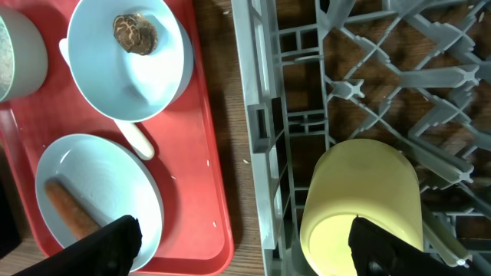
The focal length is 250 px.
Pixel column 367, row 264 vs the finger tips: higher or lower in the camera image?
Pixel column 367, row 264 is lower in the camera image.
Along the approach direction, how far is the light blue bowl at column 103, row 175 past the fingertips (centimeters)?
I'd say 18.8 centimeters.
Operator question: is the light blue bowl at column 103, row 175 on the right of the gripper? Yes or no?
No
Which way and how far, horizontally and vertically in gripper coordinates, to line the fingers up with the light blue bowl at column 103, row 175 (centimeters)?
The gripper should go 17.6 centimeters left and 10.0 centimeters down.
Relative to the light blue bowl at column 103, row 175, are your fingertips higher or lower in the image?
In the image, the fingertips appear lower than the light blue bowl at column 103, row 175.
